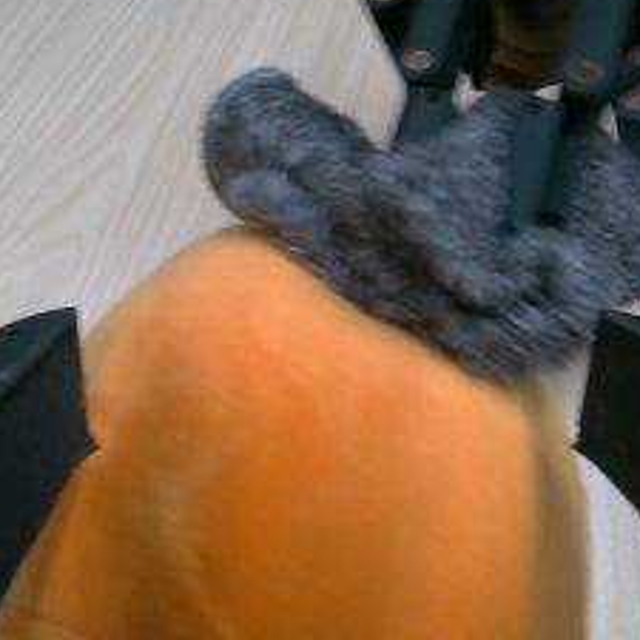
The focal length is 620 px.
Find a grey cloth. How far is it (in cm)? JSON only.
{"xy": [385, 217], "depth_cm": 12.1}
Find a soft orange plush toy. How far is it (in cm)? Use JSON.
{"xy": [325, 490], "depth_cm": 11.3}
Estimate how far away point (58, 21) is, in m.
0.395
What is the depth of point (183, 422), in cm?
12.0
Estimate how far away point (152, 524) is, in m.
0.117
